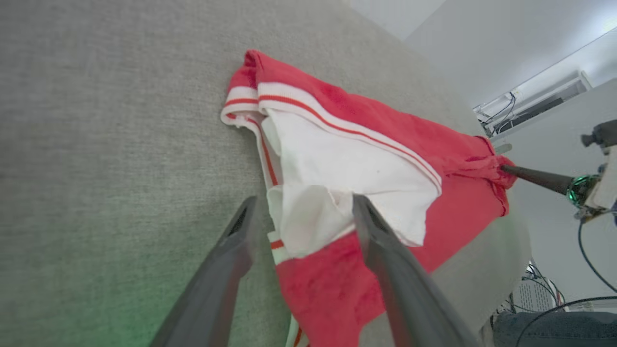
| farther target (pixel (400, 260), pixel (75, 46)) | pixel (75, 46) |
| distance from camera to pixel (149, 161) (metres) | 0.109 |
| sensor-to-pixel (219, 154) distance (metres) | 0.128 |
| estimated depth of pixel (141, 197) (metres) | 0.103 |
